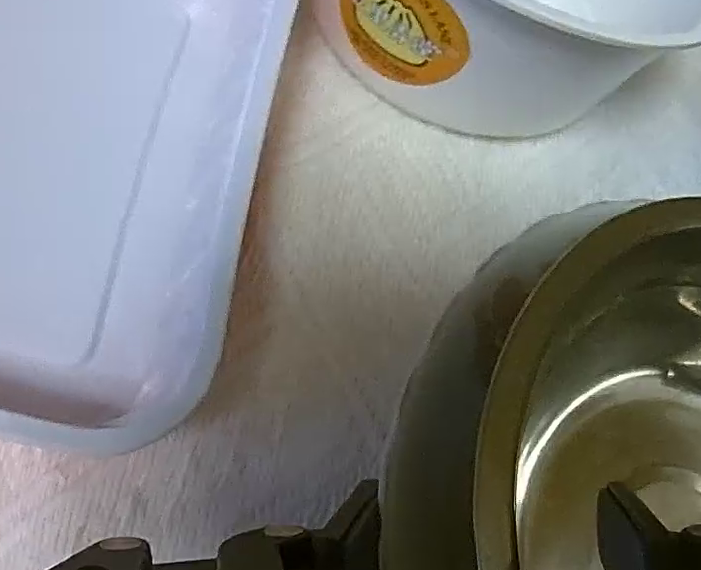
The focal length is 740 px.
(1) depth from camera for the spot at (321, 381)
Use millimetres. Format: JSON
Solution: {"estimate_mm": 191}
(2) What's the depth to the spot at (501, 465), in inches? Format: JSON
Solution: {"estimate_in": 4}
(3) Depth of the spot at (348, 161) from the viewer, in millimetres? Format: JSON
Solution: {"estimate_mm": 223}
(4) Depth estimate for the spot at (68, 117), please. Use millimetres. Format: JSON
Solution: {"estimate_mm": 198}
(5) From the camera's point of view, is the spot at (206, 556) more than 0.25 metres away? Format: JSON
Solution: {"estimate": false}
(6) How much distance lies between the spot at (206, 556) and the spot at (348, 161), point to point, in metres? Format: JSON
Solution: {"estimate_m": 0.12}
